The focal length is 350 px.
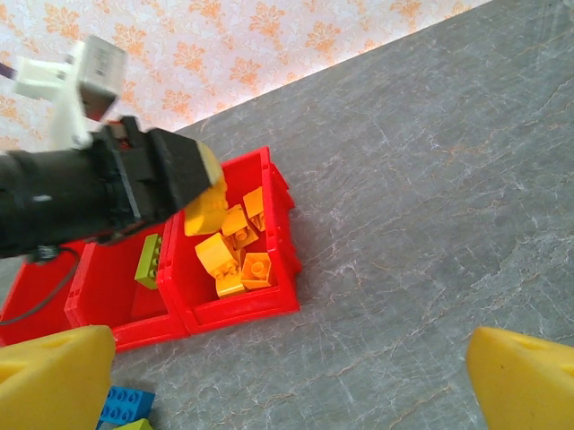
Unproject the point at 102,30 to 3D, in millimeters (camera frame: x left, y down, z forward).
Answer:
(293, -283, 541)

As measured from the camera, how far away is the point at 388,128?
454mm

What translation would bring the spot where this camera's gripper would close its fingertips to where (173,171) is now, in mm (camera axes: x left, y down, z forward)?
(79, -62, 142)

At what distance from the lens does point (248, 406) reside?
0.324 meters

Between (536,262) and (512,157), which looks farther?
(512,157)

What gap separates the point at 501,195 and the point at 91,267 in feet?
1.475

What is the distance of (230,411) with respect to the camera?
0.327 meters

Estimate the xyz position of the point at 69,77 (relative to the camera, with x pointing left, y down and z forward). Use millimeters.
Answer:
(141, -86, 221)

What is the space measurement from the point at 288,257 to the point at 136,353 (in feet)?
0.735

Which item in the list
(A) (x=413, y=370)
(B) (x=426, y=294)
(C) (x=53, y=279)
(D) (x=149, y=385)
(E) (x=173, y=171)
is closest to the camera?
(E) (x=173, y=171)

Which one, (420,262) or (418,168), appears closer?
(420,262)

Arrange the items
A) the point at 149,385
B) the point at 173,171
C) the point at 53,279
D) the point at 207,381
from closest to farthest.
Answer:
the point at 173,171
the point at 207,381
the point at 149,385
the point at 53,279

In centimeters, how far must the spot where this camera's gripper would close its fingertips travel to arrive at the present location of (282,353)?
26.7

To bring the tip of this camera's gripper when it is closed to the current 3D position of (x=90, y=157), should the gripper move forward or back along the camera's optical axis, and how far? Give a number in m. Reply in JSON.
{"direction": "forward", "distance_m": 0.120}

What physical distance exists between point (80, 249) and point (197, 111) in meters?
0.314

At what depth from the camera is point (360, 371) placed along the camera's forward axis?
0.997ft

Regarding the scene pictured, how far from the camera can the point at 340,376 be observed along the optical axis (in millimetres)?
308

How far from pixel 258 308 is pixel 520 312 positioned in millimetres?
225

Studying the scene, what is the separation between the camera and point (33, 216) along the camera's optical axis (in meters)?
0.184

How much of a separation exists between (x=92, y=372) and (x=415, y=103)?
469mm

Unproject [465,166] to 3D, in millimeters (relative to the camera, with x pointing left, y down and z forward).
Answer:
(-190, -50, 378)

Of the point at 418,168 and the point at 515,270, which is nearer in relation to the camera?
the point at 515,270

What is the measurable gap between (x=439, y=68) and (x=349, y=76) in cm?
13.3

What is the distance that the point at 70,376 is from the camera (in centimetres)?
7.6

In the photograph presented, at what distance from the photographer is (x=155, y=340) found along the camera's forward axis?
367 mm

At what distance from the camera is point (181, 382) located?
363 millimetres

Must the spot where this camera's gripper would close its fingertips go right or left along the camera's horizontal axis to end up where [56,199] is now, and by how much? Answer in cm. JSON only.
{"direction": "left", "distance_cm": 12.9}
